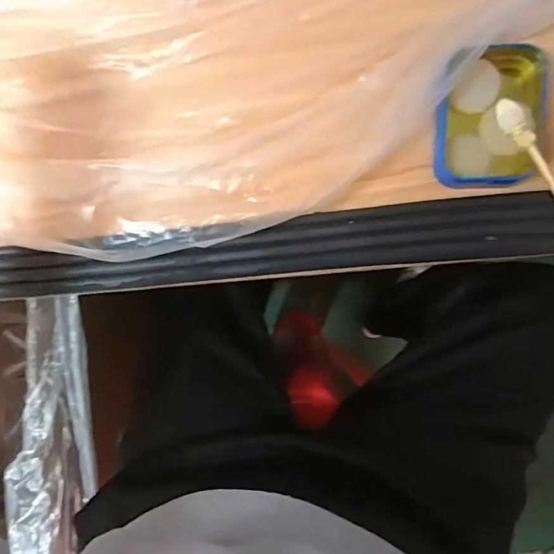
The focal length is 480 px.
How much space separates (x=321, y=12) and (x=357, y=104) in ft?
0.281

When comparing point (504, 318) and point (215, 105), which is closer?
point (215, 105)

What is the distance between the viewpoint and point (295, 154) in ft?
1.296

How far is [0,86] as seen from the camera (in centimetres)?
41.3

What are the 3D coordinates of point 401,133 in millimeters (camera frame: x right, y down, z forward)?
(90, -103, 376)

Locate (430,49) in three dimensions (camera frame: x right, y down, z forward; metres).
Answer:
(0.113, -0.166, 0.392)

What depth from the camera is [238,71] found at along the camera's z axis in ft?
1.347

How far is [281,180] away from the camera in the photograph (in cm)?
39.1

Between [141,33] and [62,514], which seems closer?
[141,33]

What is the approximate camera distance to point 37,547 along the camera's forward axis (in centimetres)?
48.4

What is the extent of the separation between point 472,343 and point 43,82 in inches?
19.70

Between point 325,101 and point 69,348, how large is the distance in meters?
0.356

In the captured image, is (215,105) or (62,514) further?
(62,514)

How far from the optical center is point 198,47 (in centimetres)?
41.1

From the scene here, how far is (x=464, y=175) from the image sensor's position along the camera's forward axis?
387mm

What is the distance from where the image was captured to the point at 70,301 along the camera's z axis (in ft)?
1.643

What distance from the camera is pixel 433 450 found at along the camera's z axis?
1.816ft

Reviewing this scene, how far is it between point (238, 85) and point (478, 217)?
0.707ft

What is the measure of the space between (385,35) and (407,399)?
38.6 centimetres

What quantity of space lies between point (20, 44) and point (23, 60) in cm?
1.4

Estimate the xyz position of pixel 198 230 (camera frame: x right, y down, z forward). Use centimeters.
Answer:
(-6.3, -3.5, 38.3)
